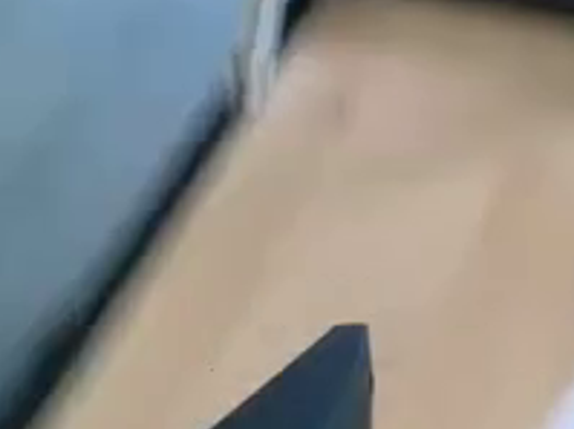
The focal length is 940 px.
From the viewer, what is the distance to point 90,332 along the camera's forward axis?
1.418 ft

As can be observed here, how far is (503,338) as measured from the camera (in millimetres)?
396

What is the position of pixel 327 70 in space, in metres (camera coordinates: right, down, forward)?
(0.024, -0.080, 0.524)

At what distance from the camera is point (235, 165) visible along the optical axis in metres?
0.486

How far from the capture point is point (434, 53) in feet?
1.708

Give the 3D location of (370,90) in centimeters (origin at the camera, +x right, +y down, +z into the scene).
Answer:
(4.7, -6.7, 50.7)

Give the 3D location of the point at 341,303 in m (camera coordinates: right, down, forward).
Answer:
(0.026, 0.040, 0.422)

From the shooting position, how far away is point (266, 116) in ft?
1.662

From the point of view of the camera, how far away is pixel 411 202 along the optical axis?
453 mm

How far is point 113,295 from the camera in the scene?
17.51 inches

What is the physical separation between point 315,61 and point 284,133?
2.25 inches

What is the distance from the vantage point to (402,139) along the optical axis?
0.481 meters

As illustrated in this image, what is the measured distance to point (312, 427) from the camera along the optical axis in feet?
0.255
